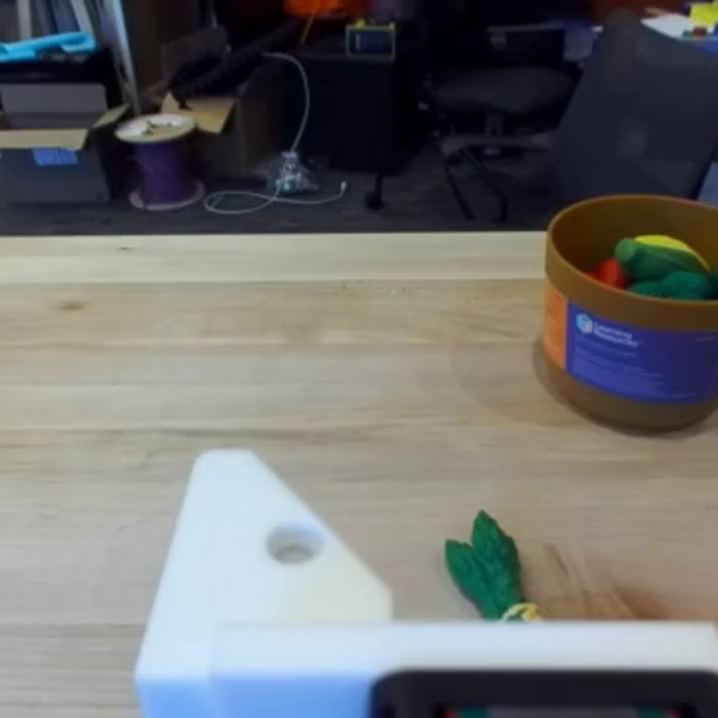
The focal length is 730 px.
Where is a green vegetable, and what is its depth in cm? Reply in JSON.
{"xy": [489, 569], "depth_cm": 34.2}
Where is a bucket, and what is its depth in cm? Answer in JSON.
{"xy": [663, 310], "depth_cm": 37.6}
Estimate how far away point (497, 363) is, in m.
0.50
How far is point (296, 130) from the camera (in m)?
3.16
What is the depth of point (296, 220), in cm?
278.5
